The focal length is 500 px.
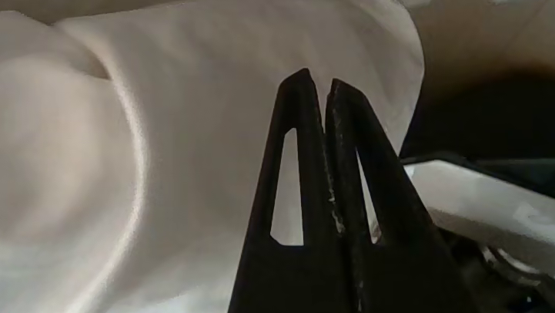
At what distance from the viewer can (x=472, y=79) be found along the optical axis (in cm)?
69.2

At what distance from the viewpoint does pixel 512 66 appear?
653 millimetres

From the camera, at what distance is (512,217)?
21.70 inches

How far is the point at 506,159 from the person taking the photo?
0.516 meters

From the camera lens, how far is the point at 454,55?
67.6cm

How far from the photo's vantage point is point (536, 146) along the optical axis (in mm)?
520

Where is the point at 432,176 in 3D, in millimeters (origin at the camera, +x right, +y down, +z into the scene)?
(175, 22, 557)

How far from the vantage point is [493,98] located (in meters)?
0.613

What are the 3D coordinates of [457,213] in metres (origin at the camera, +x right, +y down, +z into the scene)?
(0.213, 0.067, 0.584)

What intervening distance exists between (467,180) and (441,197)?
45 millimetres

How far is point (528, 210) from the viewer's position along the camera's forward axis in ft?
1.750

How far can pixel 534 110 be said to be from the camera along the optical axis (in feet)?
1.889

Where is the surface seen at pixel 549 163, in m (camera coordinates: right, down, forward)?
(0.279, 0.007, 0.498)
